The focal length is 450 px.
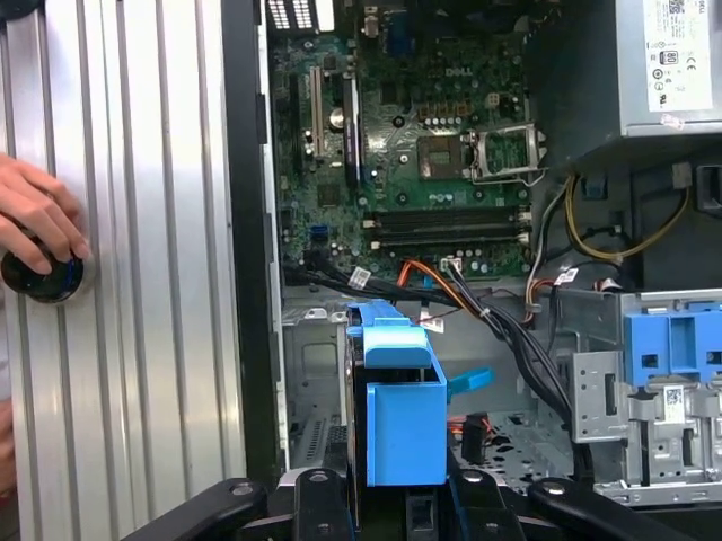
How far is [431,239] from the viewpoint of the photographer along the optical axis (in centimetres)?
42.7

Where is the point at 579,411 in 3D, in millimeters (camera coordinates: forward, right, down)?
(295, 147, 91)

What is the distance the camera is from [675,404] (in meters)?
0.294

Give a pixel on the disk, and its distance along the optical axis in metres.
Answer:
(397, 424), 0.108 metres

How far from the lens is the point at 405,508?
113mm

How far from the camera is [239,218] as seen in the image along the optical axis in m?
0.279

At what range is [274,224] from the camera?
0.287m

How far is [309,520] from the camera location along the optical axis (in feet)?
0.297

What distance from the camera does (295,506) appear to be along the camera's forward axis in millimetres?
99

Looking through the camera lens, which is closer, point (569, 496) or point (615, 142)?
point (569, 496)

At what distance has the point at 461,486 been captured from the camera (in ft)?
0.353

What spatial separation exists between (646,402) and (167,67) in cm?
51.2

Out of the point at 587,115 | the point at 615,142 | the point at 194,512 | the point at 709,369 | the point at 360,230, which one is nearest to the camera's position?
the point at 194,512

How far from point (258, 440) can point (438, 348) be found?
22.9 centimetres

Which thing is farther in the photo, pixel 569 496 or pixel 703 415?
pixel 703 415

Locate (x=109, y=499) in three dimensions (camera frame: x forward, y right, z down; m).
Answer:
(0.458, -0.257, 0.232)

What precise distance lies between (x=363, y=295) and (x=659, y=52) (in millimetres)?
270

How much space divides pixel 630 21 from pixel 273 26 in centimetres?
29.2

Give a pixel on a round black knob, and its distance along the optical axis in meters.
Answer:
[45, 280], 0.408 meters
